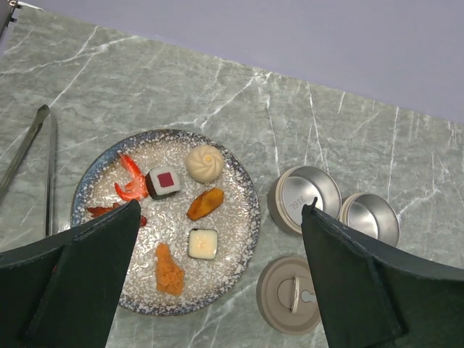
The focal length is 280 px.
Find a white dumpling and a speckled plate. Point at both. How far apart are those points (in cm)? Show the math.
White dumpling: at (205, 159), depth ≈ 43.0 cm
Speckled plate: at (156, 148), depth ≈ 44.8 cm
Difference across the image ≈ 8.1 cm
Depth difference = 44.8 − 43.0 = 1.8 cm
Straight-line distance = √(difference across the image² + depth difference²) = √(8.1² + 1.8²) = 8.3 cm
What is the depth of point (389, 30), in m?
0.482
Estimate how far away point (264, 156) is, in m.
0.516
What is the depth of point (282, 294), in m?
0.438
